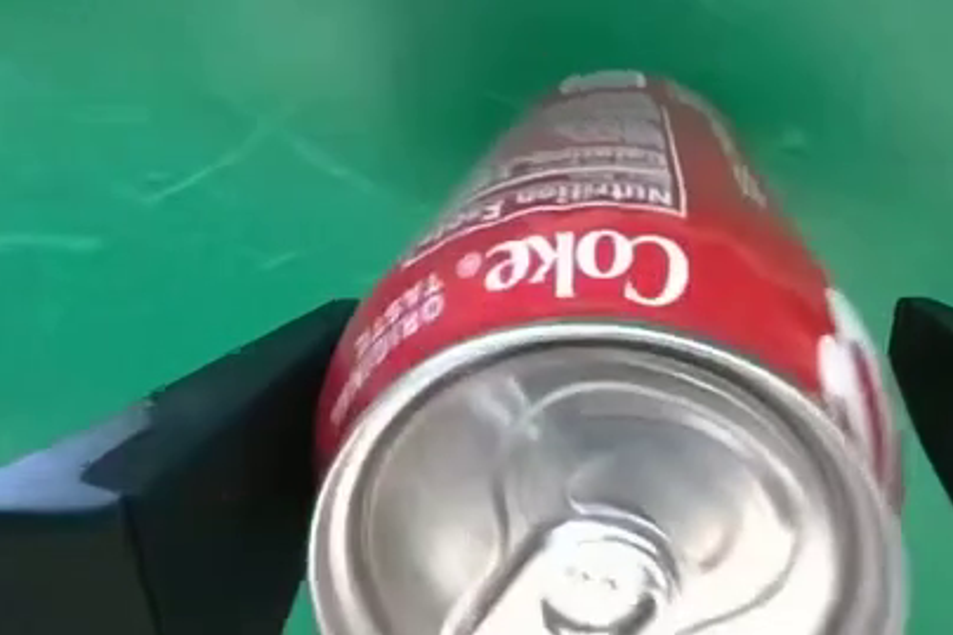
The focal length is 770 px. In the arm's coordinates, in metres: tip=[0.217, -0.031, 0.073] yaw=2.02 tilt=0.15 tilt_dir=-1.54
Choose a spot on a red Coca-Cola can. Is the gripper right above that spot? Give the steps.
Red Coca-Cola can: pixel (609, 447)
Going straight down, the gripper lands at: (652, 344)
Gap right in the image ≈ -0.002 m
Gap up in the image ≈ 0.007 m (as if seen from straight overhead; perspective puts the point's pixel below the landing spot)
Image right, in the arm's axes = (cos(yaw), sin(yaw)) = (cos(2.02), sin(2.02)) = (-0.434, 0.901)
Image up, in the arm's axes = (-sin(yaw), cos(yaw)) = (-0.901, -0.434)
Move = gap right · image right + gap up · image up = -0.002 · (-0.434, 0.901) + 0.007 · (-0.901, -0.434) = (-0.005, -0.005) m
New position = tip + move = (0.217, -0.031) + (-0.005, -0.005) = (0.212, -0.036) m
Length of the move = √((-0.005)² + (-0.005)²) = 0.007 m
Lined up (within 0.02 m)? 0.007 < 0.02, so yes
